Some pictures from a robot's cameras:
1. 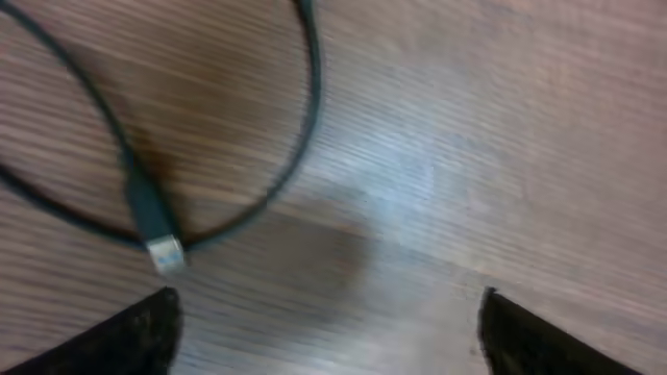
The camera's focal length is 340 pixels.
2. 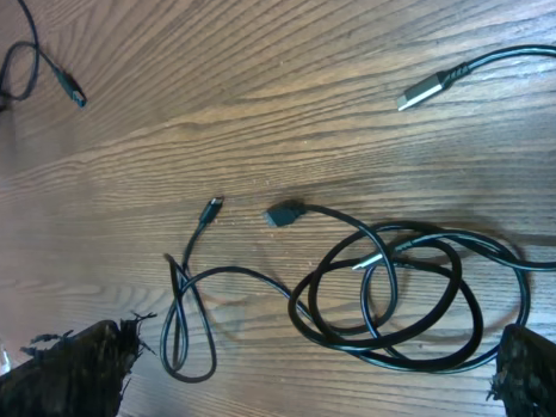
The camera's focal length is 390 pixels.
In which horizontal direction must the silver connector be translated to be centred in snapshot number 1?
Right
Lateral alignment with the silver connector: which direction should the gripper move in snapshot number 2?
Right
